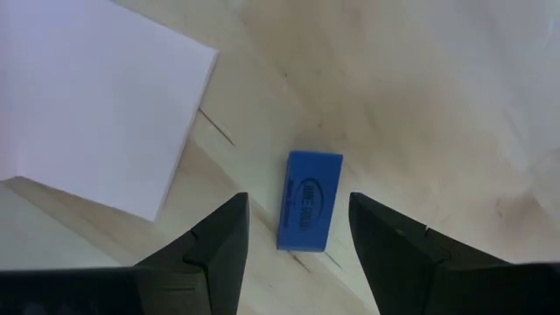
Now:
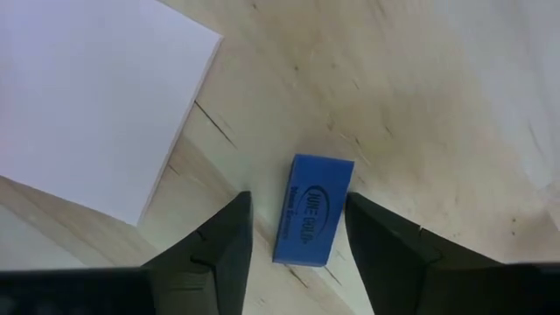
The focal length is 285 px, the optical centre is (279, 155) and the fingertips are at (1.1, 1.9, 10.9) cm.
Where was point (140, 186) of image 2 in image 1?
[156, 186]
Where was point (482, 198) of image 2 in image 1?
[466, 184]
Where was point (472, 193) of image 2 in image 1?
[457, 180]
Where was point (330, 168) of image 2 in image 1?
[322, 162]
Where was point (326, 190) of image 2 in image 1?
[320, 182]
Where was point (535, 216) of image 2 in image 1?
[518, 196]
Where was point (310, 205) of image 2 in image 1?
[306, 196]
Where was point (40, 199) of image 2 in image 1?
[72, 202]
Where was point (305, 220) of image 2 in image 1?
[303, 209]
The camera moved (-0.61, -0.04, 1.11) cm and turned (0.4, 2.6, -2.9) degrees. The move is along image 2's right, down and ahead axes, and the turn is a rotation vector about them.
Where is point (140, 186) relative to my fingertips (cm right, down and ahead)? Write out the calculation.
In image 1: (156, 186)
Lens distortion: small
With the camera's turn undone = (156, 186) rotated by (-0.4, -2.6, 2.9) degrees = (139, 182)
Parallax in y = 182 - 186 = -4 px, too small to triangulate
Estimated depth ~ 9.3 cm
Right of the camera = (x - centre x) * depth / focal length = (140 - 279) * 9.3 / 285 = -4.5 cm
Down from the camera = (y - centre y) * depth / focal length = (186 - 155) * 9.3 / 285 = 1.0 cm
Offset = (right, down, depth) - fingertips = (-4.5, 1.0, 9.3) - (1.1, 1.9, 10.9) = (-5.6, -0.9, -1.6) cm
Is that point where the fingertips would close? no
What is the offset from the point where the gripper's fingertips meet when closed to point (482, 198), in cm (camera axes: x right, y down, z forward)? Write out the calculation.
In image 1: (466, 184)
Lens distortion: small
With the camera's turn undone = (466, 184) rotated by (-0.4, -2.6, 2.9) degrees = (446, 194)
Parallax in x = 446 - 482 = -36 px
Pixels from centre = 446 - 279 = 167 px
Depth = (focal length * move right - pixels from centre * move ahead) / parallax = (285 * (-0.61) - 167 * 1.11) / (-36) = (-173.85 - 185.37) / (-36) = -359.22 / (-36) = 10.0 cm
Right of the camera = (x - centre x) * depth / focal length = (482 - 279) * 10.0 / 285 = 7.1 cm
Down from the camera = (y - centre y) * depth / focal length = (198 - 155) * 10.0 / 285 = 1.5 cm
Offset = (right, down, depth) - fingertips = (7.1, 1.5, 10.0) - (1.1, 1.9, 10.9) = (6.0, -0.4, -0.9) cm
Is that point where the fingertips would close? no
